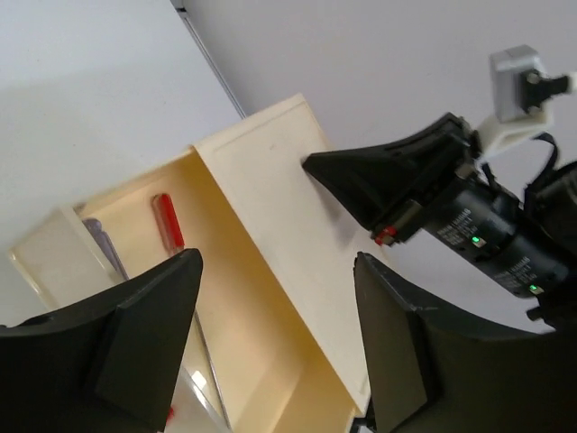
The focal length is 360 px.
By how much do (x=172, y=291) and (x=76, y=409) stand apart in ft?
0.160

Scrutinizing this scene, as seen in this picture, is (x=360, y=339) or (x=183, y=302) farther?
(x=360, y=339)

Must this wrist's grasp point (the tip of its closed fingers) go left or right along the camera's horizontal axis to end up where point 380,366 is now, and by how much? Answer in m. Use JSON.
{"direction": "right", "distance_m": 0.033}

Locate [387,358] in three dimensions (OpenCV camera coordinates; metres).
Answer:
(0.027, 0.038, 0.096)

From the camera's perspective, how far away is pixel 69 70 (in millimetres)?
418

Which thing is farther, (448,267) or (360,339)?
(448,267)

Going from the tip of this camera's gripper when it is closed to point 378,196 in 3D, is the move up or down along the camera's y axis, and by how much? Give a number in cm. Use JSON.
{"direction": "up", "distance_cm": 3.6}

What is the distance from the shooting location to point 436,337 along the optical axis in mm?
65

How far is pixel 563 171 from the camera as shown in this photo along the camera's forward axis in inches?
9.59

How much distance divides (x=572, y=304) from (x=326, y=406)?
201 millimetres

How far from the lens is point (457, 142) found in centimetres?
23.6

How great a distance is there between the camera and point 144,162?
18.27 inches

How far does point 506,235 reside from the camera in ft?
0.833

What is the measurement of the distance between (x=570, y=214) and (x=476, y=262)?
6.9cm

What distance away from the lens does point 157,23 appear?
56.2 cm

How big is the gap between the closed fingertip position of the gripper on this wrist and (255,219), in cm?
8.5

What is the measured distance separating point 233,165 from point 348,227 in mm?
146

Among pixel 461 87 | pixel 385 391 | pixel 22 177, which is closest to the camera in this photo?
pixel 385 391

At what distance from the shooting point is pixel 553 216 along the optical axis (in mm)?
237

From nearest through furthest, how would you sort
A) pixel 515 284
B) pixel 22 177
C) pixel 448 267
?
pixel 515 284 → pixel 22 177 → pixel 448 267

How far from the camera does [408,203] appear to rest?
0.858ft

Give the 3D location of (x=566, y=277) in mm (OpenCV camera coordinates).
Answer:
(202, 42, 255)

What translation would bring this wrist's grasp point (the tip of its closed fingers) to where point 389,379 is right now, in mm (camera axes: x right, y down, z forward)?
(33, 26, -55)

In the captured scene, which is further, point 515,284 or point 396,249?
point 396,249

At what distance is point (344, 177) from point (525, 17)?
1.434 feet

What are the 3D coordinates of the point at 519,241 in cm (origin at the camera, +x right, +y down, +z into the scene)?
(16.6, 1.5, 25.2)

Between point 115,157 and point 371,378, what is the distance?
1.373 ft
